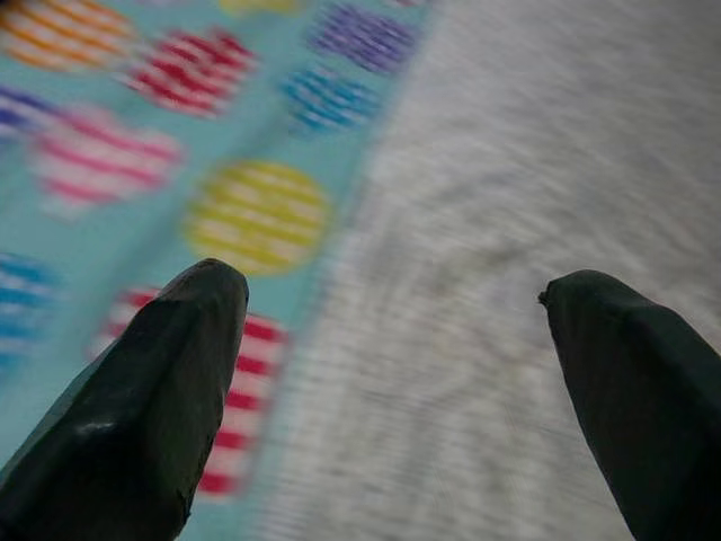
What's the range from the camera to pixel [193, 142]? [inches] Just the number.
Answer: 12.8
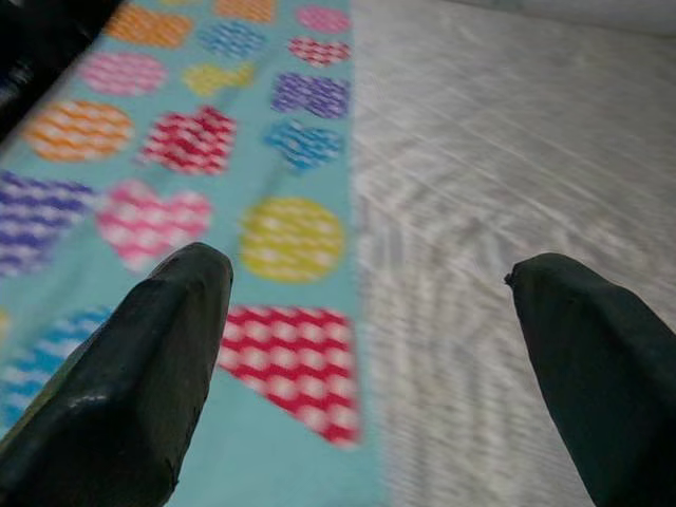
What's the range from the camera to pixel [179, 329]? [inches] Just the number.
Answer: 2.7
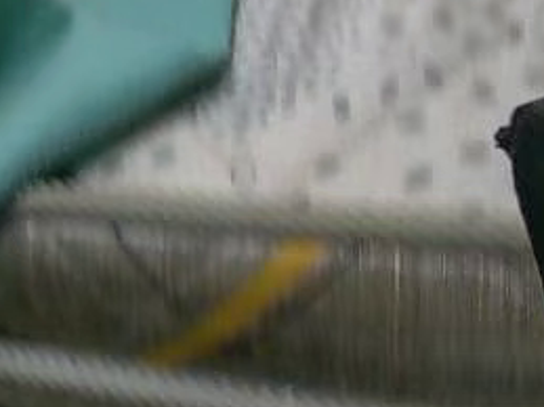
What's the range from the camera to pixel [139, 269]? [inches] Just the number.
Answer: 8.6
